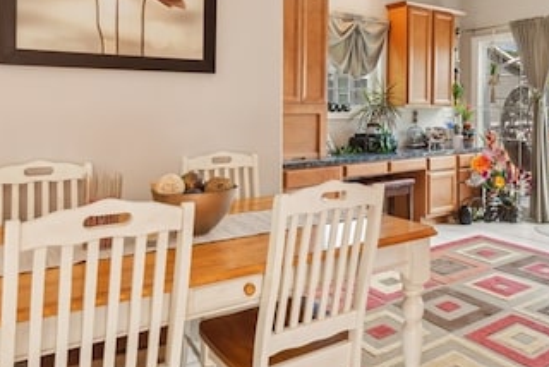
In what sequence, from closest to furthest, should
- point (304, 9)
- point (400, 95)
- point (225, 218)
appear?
point (225, 218) → point (304, 9) → point (400, 95)

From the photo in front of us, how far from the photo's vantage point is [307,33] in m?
4.42

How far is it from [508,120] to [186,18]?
4.37m

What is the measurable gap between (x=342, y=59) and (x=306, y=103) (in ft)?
2.91

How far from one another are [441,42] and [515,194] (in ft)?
6.09

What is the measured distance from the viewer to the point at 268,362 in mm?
1698

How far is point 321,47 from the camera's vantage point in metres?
4.52

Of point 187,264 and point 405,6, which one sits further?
point 405,6

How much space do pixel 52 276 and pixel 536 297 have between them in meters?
2.86

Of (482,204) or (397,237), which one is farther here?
(482,204)

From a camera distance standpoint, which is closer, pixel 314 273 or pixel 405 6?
pixel 314 273

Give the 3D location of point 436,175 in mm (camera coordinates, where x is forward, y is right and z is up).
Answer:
(5111, 1679, 75)

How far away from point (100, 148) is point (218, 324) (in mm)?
987

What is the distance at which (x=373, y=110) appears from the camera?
5248 mm

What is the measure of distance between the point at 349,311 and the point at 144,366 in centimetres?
63

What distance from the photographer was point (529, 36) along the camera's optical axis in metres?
4.92

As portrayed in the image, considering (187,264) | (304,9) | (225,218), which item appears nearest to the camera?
(187,264)

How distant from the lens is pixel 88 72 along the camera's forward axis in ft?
7.72

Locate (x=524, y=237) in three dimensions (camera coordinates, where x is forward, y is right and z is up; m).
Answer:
(4.61, 2.36, -0.52)

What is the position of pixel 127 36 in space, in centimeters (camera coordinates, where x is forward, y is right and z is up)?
(238, -64, 67)

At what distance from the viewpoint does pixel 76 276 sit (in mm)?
1550

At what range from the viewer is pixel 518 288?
3363 millimetres

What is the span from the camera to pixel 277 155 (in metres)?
2.84
